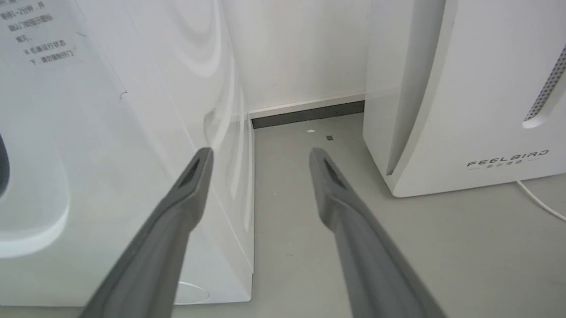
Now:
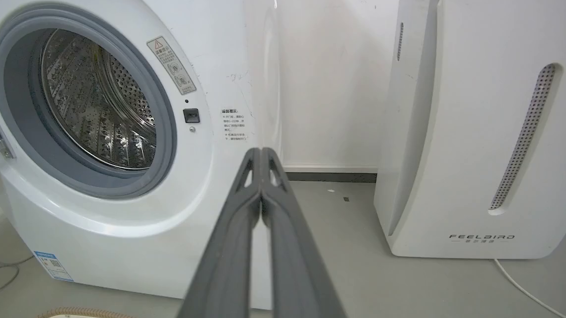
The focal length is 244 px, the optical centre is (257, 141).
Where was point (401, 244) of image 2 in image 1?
[405, 183]
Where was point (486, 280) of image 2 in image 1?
[511, 210]
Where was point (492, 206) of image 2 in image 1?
[527, 116]
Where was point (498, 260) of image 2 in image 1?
[522, 182]
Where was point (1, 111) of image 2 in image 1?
out of view
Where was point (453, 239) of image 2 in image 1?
[472, 167]
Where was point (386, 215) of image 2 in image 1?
[381, 150]
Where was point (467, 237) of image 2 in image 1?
[489, 162]
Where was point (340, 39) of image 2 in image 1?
out of view
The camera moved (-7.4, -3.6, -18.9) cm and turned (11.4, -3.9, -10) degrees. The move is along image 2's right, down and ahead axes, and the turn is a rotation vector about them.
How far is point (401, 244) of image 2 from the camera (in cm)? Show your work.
Same point in image 1: (405, 183)
Lens distortion: small
Without the rotation = (405, 183) rotated by (-11.4, 3.9, 10) degrees = (425, 269)
Disparity in y = 269 - 244 = 25 px
Pixels from centre = 269 - 141 = 128 px
Depth = (focal length * move down - pixels from centre * move ahead) / disparity = (244 * (-3.6) - 128 * (-18.9)) / 25 = (-878.4 - (-2419.2)) / 25 = 1540.8 / 25 = 61.6 cm
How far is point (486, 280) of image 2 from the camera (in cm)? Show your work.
Same point in image 1: (511, 210)
Lens distortion: too large to triangulate
Depth ~ 56.4 cm
